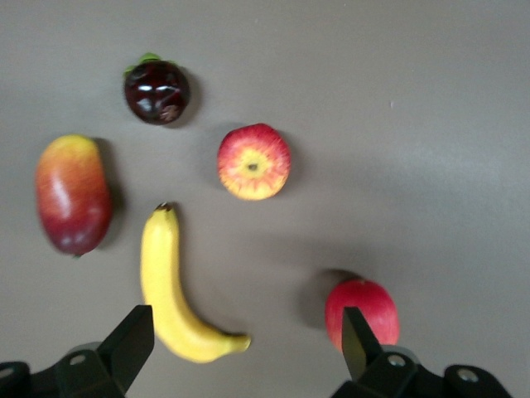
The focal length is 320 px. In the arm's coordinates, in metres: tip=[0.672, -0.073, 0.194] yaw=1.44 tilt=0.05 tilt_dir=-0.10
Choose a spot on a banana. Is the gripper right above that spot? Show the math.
Banana: pixel (173, 290)
Going straight down, the gripper lands at: (258, 233)
Offset right in the image ≈ -0.092 m
Offset up in the image ≈ -0.054 m
Image right, in the arm's axes = (cos(yaw), sin(yaw)) = (cos(1.44), sin(1.44)) = (0.130, 0.991)
Image up, in the arm's axes = (-sin(yaw), cos(yaw)) = (-0.991, 0.130)
Move = offset right × image right + offset up × image up = -0.092 × (0.130, 0.991) + (-0.054) × (-0.991, 0.130) = (0.042, -0.098) m
Goal = tip + move = (0.672, -0.073) + (0.042, -0.098) = (0.714, -0.171) m
Length of the move = √(0.042² + (-0.098)²) = 0.107 m
Lined up (within 0.02 m)? 0.107 ≥ 0.02, so no
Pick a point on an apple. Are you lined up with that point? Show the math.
Apple: pixel (253, 162)
Going straight down, the gripper lands at: (258, 233)
Offset right in the image ≈ -0.001 m
Offset up in the image ≈ 0.081 m
Image right, in the arm's axes = (cos(yaw), sin(yaw)) = (cos(1.44), sin(1.44)) = (0.130, 0.991)
Image up, in the arm's axes = (-sin(yaw), cos(yaw)) = (-0.991, 0.130)
Move = offset right × image right + offset up × image up = -0.001 × (0.130, 0.991) + 0.081 × (-0.991, 0.130) = (-0.080, 0.010) m
Goal = tip + move = (0.672, -0.073) + (-0.080, 0.010) = (0.592, -0.063) m
Length of the move = √((-0.080)² + 0.010²) = 0.081 m
Lined up (within 0.02 m)? 0.081 ≥ 0.02, so no
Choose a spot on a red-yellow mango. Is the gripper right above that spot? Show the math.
Red-yellow mango: pixel (74, 196)
Going straight down, the gripper lands at: (258, 233)
Offset right in the image ≈ -0.171 m
Offset up in the image ≈ 0.052 m
Image right, in the arm's axes = (cos(yaw), sin(yaw)) = (cos(1.44), sin(1.44)) = (0.130, 0.991)
Image up, in the arm's axes = (-sin(yaw), cos(yaw)) = (-0.991, 0.130)
Move = offset right × image right + offset up × image up = -0.171 × (0.130, 0.991) + 0.052 × (-0.991, 0.130) = (-0.074, -0.163) m
Goal = tip + move = (0.672, -0.073) + (-0.074, -0.163) = (0.598, -0.236) m
Length of the move = √((-0.074)² + (-0.163)²) = 0.179 m
Lined up (within 0.02 m)? 0.179 ≥ 0.02, so no
